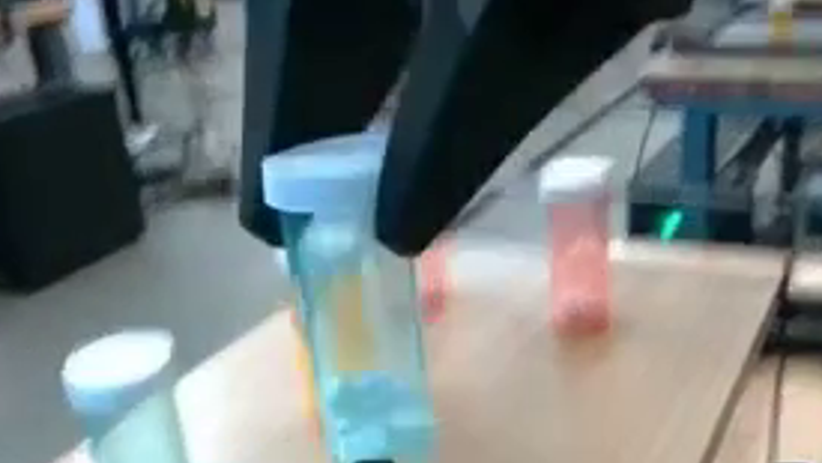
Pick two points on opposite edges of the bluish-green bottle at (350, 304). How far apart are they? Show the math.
Real span ≈ 2.1 cm
Edges: (299, 316), (415, 289)
Apparent span = √((415 - 299)² + (316 - 289)²) = 119 px
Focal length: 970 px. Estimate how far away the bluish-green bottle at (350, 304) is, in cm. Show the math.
Distance from the camera = focal length × real span / apparent span = 970 × 2.1 / 119 = 17.1 cm
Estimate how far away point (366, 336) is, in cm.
17.5
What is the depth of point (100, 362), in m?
0.240
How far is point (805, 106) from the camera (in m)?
1.569
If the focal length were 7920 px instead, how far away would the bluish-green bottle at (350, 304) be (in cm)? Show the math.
Distance from the camera = focal length × real span / apparent span = 7920 × 2.1 / 119 = 139.8 cm
